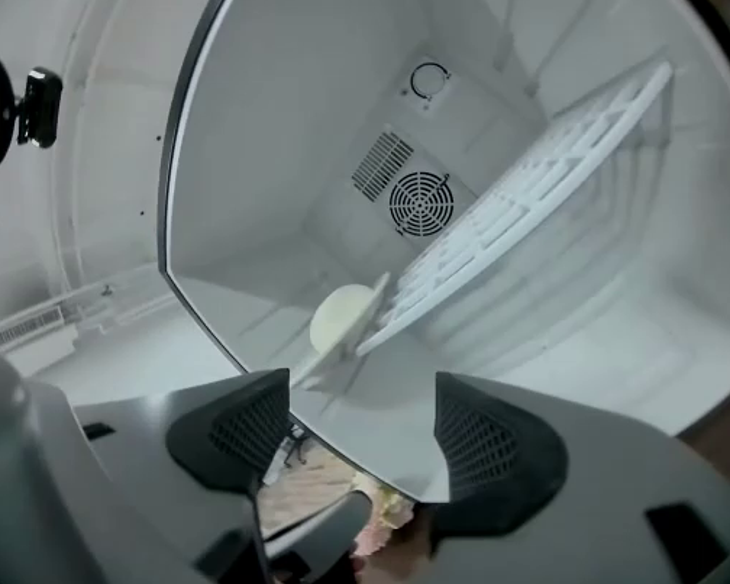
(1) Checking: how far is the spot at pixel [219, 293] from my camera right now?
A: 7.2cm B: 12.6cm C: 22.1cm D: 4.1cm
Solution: C
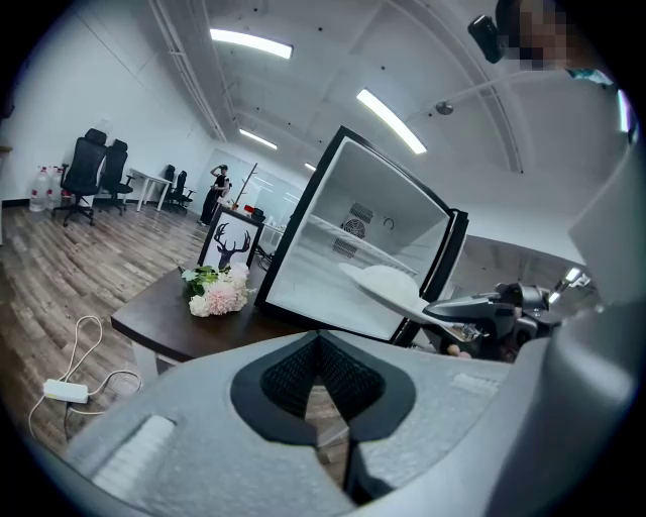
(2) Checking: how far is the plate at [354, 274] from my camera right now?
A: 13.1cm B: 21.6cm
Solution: B
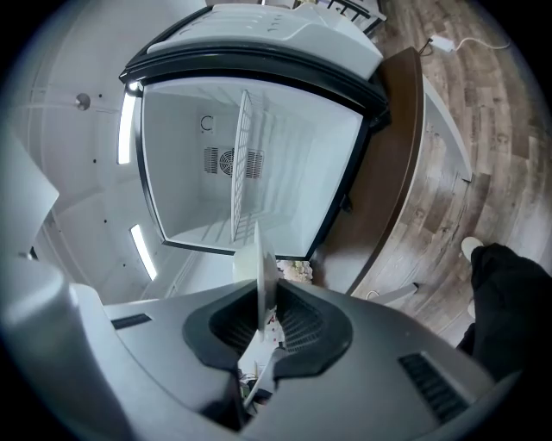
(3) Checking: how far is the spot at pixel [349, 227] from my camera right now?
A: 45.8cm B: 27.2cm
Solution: B
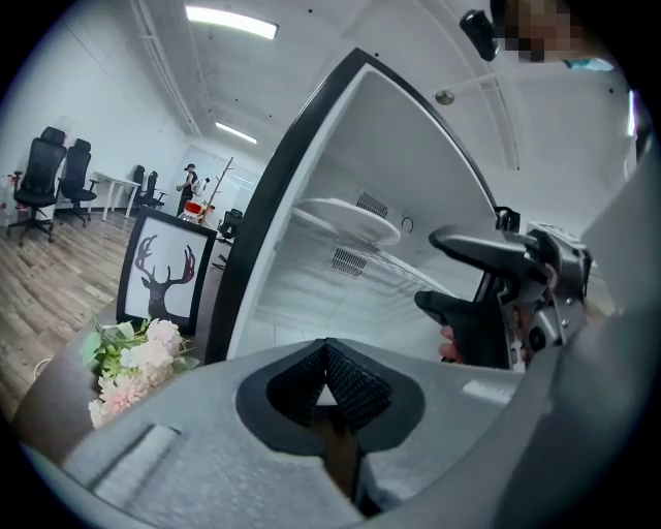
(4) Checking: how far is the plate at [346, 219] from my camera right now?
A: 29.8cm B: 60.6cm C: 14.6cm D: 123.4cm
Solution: C
